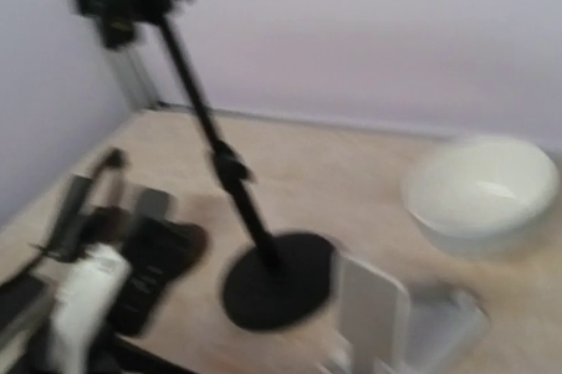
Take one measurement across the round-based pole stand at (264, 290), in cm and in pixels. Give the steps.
True span ≈ 10.4 cm
Edges: (225, 311), (332, 255)
Span in pixels = √((332 − 225)² + (311 − 255)²) = 121 px
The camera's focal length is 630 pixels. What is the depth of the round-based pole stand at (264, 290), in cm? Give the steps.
Depth = focal length × true span / span in pixels = 630 × 10.4 / 121 = 54.1 cm
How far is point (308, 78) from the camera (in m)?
0.760
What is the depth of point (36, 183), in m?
0.898
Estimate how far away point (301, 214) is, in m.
0.637
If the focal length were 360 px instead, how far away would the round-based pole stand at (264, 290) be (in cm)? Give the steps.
Depth = focal length × true span / span in pixels = 360 × 10.4 / 121 = 30.9 cm
